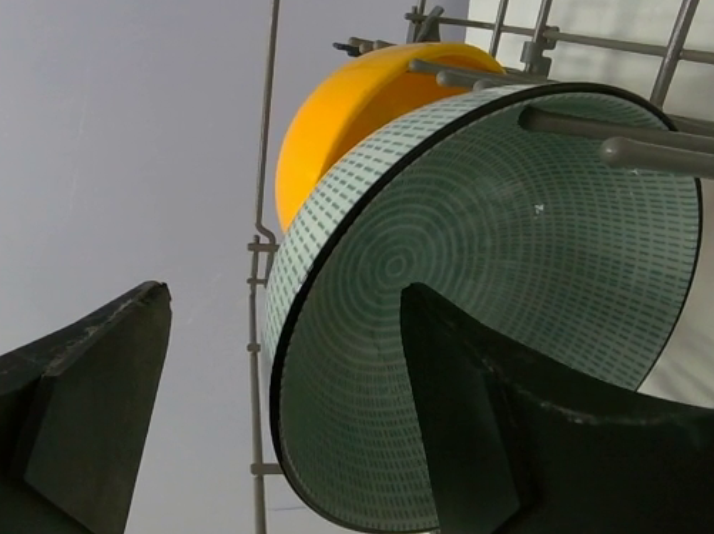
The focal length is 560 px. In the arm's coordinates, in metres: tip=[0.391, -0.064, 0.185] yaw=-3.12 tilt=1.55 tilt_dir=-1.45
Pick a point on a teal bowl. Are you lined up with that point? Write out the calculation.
Teal bowl: at (565, 249)
Going straight down, the gripper lands at: (369, 295)
Gap right in the picture ≈ 0.019 m
Gap up in the picture ≈ 0.008 m
Picture right, in the arm's axes = (cos(yaw), sin(yaw)) = (cos(-3.12), sin(-3.12)) = (-1.000, -0.022)
Picture up, in the arm's axes = (-sin(yaw), cos(yaw)) = (0.022, -1.000)
Move = gap right · picture right + gap up · picture up = 0.019 · (-1.000, -0.022) + 0.008 · (0.022, -1.000) = (-0.019, -0.008) m
New position = tip + move = (0.391, -0.064) + (-0.019, -0.008) = (0.372, -0.072) m
Distance to move = √((-0.019)² + (-0.008)²) = 0.021 m
Lined up (within 0.02 m)? 0.021 ≥ 0.02, so no
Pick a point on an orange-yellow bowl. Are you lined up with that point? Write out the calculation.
Orange-yellow bowl: at (375, 89)
Going straight down, the gripper lands at: (369, 295)
Gap right in the picture ≈ 0.014 m
Gap up in the picture ≈ 0.067 m
Picture right, in the arm's axes = (cos(yaw), sin(yaw)) = (cos(-3.12), sin(-3.12)) = (-1.000, -0.022)
Picture up, in the arm's axes = (-sin(yaw), cos(yaw)) = (0.022, -1.000)
Move = gap right · picture right + gap up · picture up = 0.014 · (-1.000, -0.022) + 0.067 · (0.022, -1.000) = (-0.013, -0.067) m
New position = tip + move = (0.391, -0.064) + (-0.013, -0.067) = (0.378, -0.131) m
Distance to move = √((-0.013)² + (-0.067)²) = 0.068 m
Lined up (within 0.02 m)? 0.068 ≥ 0.02, so no
